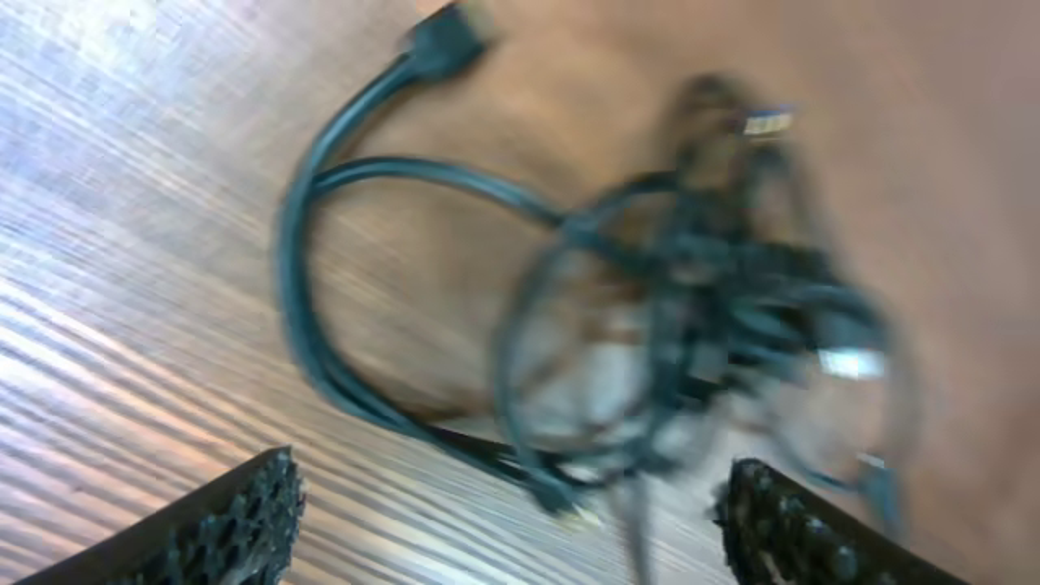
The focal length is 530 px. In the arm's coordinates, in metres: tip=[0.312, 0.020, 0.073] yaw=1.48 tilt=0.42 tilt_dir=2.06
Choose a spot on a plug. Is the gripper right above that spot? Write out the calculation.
Plug: at (449, 38)
Where the gripper would land: (426, 340)
Error right in the picture ≈ 0.008 m
Error up in the picture ≈ 0.091 m
Picture right, in the arm's axes = (cos(yaw), sin(yaw)) = (cos(1.48), sin(1.48)) = (0.091, 0.996)
Picture up, in the arm's axes = (-sin(yaw), cos(yaw)) = (-0.996, 0.091)
Move = error right * picture right + error up * picture up = 0.008 * (0.091, 0.996) + 0.091 * (-0.996, 0.091) = (-0.090, 0.016) m
Goal = tip + move = (0.312, 0.020) + (-0.090, 0.016) = (0.222, 0.036) m
Distance to move = sqrt((-0.090)^2 + 0.016^2) = 0.091 m
Lined up (within 0.02 m)? 0.091 >= 0.02, so no
